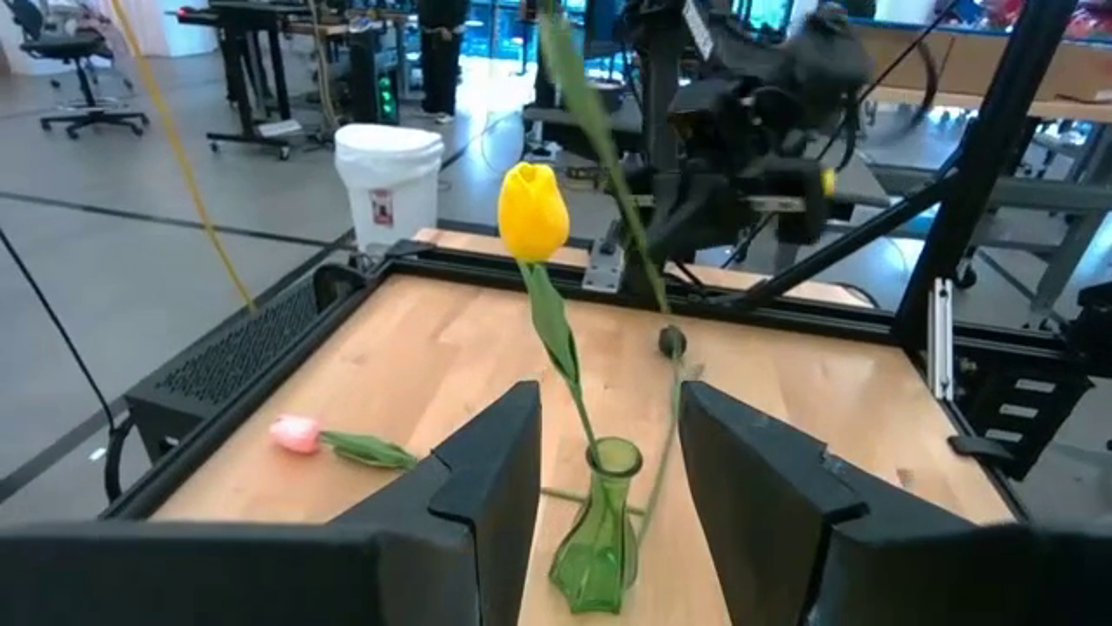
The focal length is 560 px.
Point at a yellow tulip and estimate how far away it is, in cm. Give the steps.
Location: (534, 223)
Opposite edges: (534, 166), (534, 261)
Size in the image = 261 - 166 = 95 px
Physical size: about 4.2 cm
Distance = focal length * physical size / size in the image = 560 * 4.2 / 95 = 24.8 cm
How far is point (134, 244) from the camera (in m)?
2.85
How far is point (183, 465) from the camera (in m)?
0.47
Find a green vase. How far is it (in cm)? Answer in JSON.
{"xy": [593, 574], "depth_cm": 39.6}
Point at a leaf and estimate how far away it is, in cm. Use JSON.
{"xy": [365, 449], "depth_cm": 49.7}
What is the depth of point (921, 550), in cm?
4.5
